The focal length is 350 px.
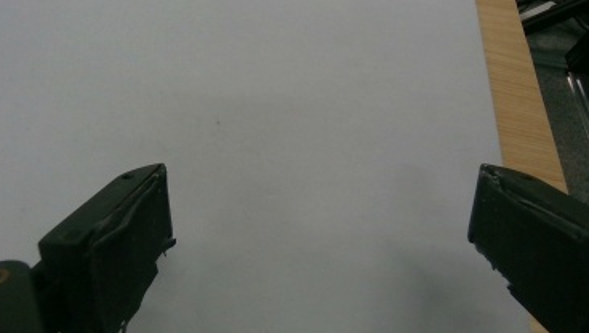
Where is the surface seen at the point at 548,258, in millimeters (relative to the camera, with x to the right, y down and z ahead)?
(48, 18, 67)

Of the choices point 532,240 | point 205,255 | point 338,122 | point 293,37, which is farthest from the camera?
point 293,37

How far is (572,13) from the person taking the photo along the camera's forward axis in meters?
1.001

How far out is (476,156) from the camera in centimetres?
14.7

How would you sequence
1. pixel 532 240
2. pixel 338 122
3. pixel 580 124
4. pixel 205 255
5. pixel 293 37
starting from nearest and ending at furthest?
pixel 532 240 → pixel 205 255 → pixel 338 122 → pixel 293 37 → pixel 580 124

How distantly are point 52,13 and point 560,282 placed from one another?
0.230 meters

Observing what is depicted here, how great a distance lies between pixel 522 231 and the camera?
73 millimetres

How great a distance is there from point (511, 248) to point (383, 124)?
0.085 metres

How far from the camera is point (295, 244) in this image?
12.3 cm

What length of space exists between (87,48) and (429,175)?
16.7 centimetres

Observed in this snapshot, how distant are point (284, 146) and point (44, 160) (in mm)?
93

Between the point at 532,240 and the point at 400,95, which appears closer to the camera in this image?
the point at 532,240

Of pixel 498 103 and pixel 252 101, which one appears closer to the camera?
pixel 252 101

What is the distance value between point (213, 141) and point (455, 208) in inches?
3.88

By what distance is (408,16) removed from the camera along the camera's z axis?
0.191 meters

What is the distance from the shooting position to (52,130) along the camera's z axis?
5.48 inches

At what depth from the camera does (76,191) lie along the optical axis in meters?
0.127

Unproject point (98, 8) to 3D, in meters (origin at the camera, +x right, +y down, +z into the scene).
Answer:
(-0.103, -0.083, 0.179)

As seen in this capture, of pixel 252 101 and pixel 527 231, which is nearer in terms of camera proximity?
pixel 527 231

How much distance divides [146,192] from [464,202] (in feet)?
0.379

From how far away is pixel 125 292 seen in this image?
0.228ft

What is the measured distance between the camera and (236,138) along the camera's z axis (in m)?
0.143

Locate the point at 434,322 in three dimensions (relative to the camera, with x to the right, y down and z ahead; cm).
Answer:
(4.5, 5.0, 11.4)
